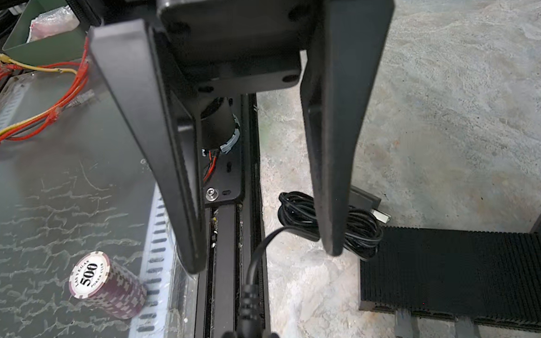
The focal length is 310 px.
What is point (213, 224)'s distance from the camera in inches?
14.31

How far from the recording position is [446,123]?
378 mm

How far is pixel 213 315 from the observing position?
0.988 ft

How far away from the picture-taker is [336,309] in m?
0.288

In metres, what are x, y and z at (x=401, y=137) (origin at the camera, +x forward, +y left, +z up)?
(0.378, -0.151, 0.034)

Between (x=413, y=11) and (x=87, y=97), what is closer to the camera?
(x=413, y=11)

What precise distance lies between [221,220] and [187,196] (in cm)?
26.2

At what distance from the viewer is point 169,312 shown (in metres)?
0.306

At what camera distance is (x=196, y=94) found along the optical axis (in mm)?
147

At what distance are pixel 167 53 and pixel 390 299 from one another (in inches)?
9.61

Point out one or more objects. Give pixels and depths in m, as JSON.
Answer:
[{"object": "plug", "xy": [246, 326], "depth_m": 0.093}]

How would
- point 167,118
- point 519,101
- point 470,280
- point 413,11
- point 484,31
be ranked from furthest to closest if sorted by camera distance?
point 413,11, point 484,31, point 519,101, point 470,280, point 167,118

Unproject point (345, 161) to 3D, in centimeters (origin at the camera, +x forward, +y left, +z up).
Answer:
(10.2, -2.3, 0.2)

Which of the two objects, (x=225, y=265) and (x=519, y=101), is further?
(x=519, y=101)

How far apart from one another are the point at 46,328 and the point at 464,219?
441 mm

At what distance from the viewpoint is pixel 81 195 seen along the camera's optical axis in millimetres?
419

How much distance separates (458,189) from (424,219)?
0.049 m

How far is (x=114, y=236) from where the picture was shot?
371 mm
